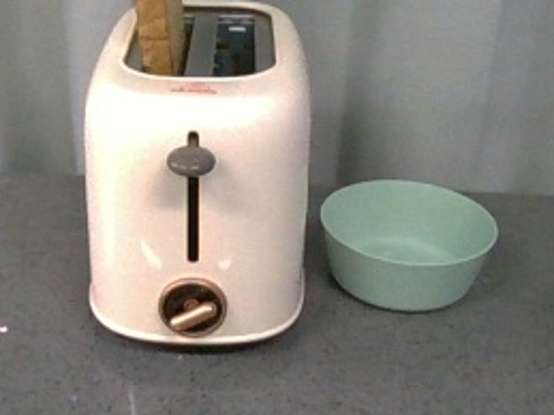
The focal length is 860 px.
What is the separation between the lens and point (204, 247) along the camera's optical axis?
1.554 ft

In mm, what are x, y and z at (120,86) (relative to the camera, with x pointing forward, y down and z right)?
(465, -65, -85)

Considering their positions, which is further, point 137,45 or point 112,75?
point 137,45

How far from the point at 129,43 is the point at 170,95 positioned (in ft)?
0.28

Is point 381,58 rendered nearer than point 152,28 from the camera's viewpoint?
No

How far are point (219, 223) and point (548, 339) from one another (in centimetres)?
24.1

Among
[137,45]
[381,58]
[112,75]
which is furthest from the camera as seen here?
[381,58]

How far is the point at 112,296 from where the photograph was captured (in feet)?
1.64

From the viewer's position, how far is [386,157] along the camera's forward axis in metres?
0.76

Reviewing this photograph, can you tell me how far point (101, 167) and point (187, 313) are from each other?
0.313ft

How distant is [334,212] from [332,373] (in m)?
0.15

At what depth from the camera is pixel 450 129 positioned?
2.386 feet

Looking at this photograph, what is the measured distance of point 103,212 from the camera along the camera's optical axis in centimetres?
48.1

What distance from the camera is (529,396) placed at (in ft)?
1.66

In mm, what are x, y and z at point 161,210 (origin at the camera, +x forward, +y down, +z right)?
(464, 2, -63)

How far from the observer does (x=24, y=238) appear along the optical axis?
0.65m

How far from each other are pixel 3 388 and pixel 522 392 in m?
0.31

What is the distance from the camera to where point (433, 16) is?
2.246 feet

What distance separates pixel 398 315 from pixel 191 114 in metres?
0.21

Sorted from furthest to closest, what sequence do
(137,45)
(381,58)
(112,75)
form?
1. (381,58)
2. (137,45)
3. (112,75)

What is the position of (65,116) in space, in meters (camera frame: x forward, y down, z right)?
(0.744, -0.079, -0.185)

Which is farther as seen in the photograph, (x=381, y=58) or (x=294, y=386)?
(x=381, y=58)

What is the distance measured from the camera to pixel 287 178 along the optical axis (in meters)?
0.48
